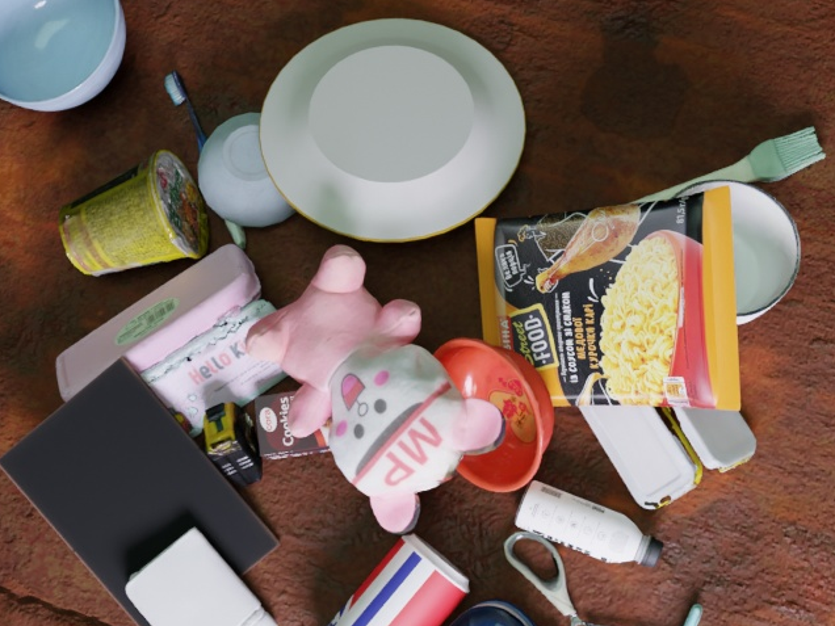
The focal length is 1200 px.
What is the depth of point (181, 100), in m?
1.090
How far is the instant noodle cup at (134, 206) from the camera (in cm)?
106.5
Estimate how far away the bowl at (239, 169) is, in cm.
106.3
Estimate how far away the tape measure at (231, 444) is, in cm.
102.8
